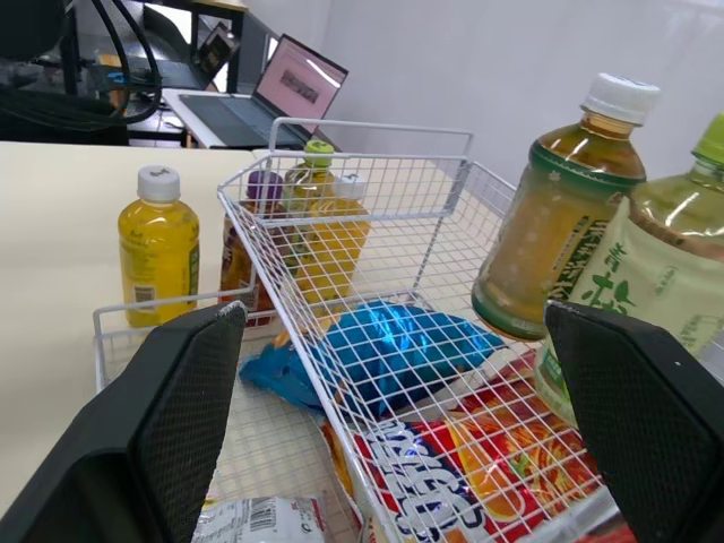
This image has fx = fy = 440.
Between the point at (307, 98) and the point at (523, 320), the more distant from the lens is the point at (307, 98).
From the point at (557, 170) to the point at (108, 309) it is 30 cm.
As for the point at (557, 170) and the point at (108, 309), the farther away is the point at (108, 309).
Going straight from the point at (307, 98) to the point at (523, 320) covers 103 cm.
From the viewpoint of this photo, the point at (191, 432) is 7 cm away.
